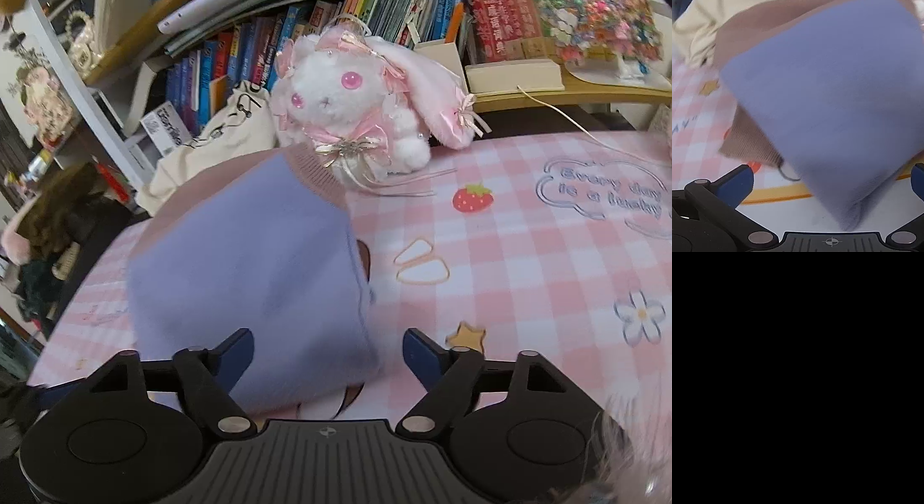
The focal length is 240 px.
Depth of pixel (908, 218) from the viewer? (in mm) Format: JSON
=> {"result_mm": 164}
Depth of pixel (709, 201) from the viewer? (in mm) Format: JSON
=> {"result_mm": 84}
Depth of the folded lavender garment at (842, 85) from the viewer? (in mm) Format: JSON
=> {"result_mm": 222}
Depth of pixel (741, 144) from the viewer? (in mm) Format: JSON
=> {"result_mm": 250}
Depth of pixel (733, 149) from the viewer? (in mm) Format: JSON
=> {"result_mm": 250}
Depth of pixel (777, 132) from the viewer? (in mm) Format: JSON
=> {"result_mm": 208}
Is pixel (888, 2) out past 96 mm from the camera? Format: JSON
=> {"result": true}
